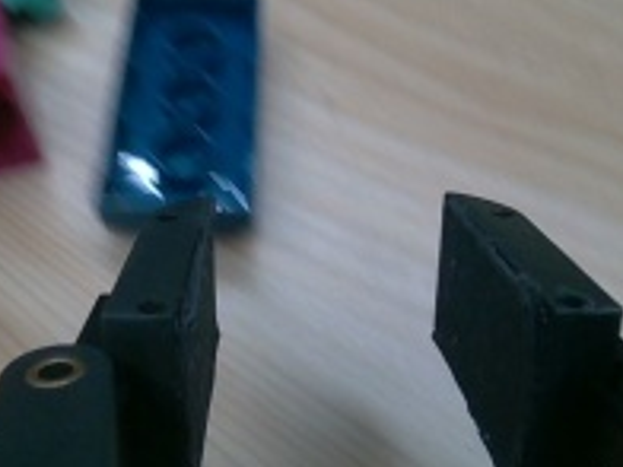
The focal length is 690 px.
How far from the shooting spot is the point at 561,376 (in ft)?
0.236

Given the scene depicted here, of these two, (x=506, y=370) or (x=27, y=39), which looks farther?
(x=27, y=39)

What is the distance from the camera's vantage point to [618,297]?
0.477 feet

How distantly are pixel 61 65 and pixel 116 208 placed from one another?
56 mm

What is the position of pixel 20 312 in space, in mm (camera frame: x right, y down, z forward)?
(-57, 16, 133)

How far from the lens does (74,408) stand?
0.061 metres

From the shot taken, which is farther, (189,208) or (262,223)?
(262,223)

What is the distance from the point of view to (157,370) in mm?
70

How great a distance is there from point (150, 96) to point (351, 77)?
5.1 cm

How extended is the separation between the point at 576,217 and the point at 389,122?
0.047 metres

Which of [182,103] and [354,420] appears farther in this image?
[182,103]

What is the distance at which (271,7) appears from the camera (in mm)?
182

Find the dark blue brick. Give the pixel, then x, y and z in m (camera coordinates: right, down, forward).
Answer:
[182, 103], at (-0.029, -0.029, 0.152)

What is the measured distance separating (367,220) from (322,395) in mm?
40

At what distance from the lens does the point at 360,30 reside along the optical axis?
0.592ft

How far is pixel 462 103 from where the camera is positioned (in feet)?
0.557

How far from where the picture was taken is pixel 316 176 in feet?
0.508

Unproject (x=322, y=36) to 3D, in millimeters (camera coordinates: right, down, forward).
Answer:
(3, -51, 178)
